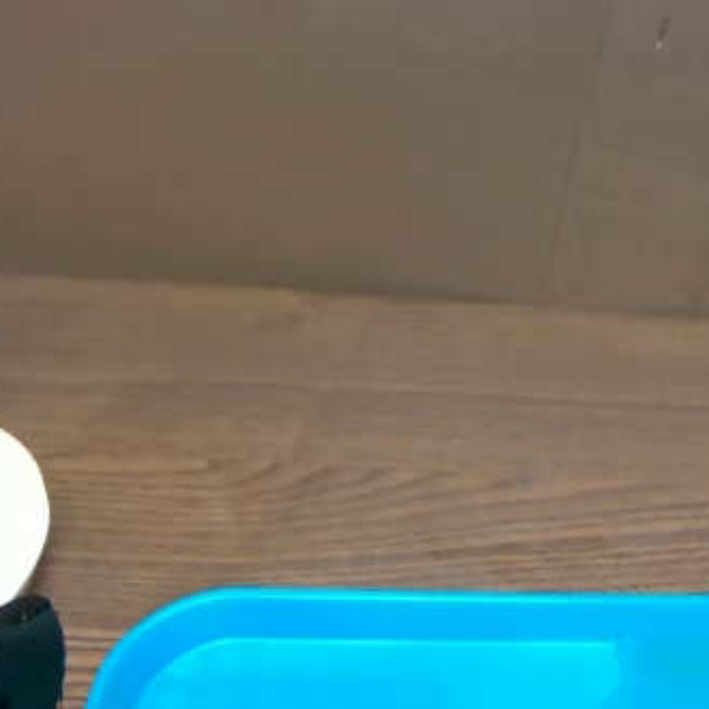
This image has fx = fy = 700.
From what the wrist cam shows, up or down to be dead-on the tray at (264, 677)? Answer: Down
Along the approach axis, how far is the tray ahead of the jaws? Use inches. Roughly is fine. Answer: 5 inches
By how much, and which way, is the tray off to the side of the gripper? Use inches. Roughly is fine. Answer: 2 inches to the left
